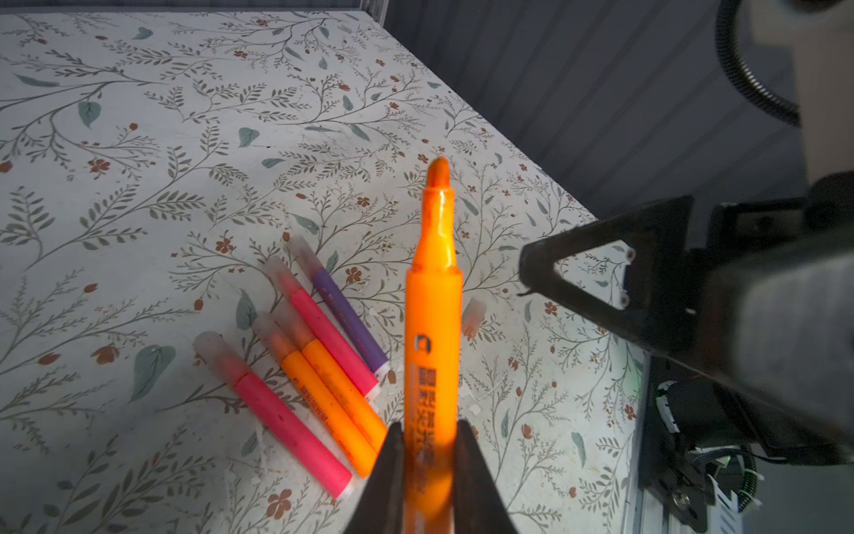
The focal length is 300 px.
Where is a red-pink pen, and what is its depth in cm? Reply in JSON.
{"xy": [268, 406], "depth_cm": 19.3}
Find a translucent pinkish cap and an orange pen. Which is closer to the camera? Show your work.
Translucent pinkish cap: at (211, 347), depth ≈ 20.1 cm
Orange pen: at (434, 277), depth ≈ 7.3 cm
Depths: 7.3 < 20.1
Answer: orange pen
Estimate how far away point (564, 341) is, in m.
0.344
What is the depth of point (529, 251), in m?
0.129
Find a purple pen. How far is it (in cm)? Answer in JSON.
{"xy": [369, 349], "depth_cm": 23.8}
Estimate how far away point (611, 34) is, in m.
0.446
